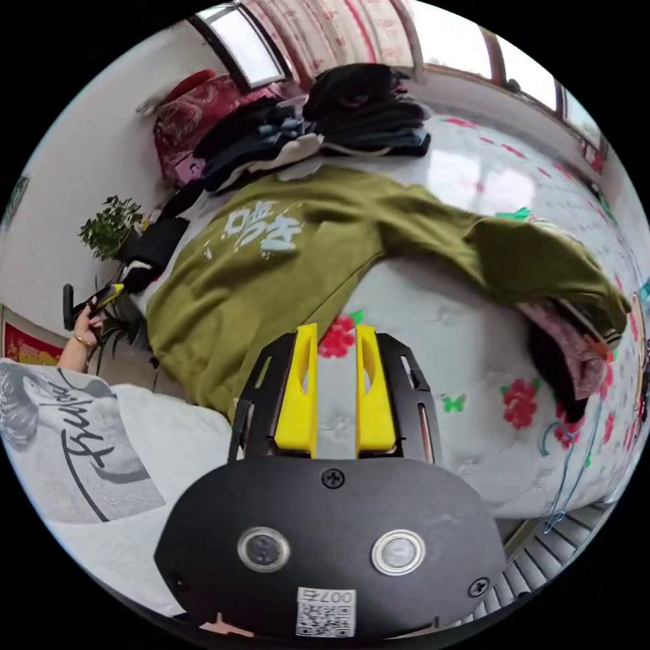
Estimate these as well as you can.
Between the spot at [248, 315] and the spot at [175, 300], the lens is nearest to the spot at [248, 315].
Between the spot at [405, 206] and the spot at [225, 219], the lens is nearest to the spot at [405, 206].
Between the spot at [404, 254] and the spot at [384, 192], the lens is nearest to the spot at [404, 254].
The image puts the spot at [376, 217] at a depth of 32.0 cm.
Taking depth into account, the spot at [384, 192] and the spot at [404, 254] are 18.7 cm apart.
